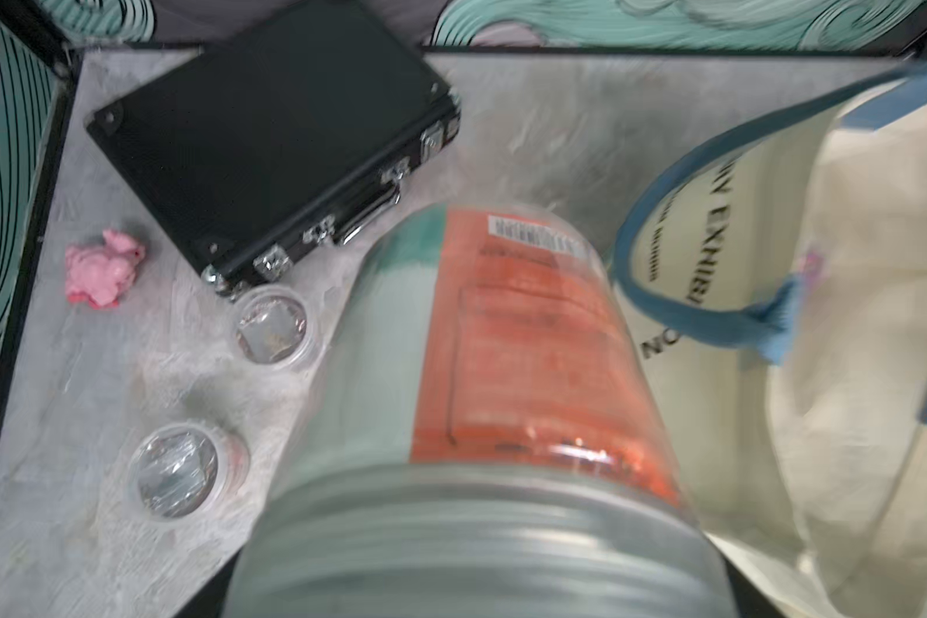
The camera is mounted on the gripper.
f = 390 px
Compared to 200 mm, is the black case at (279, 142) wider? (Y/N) Y
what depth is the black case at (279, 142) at roughly 367 mm
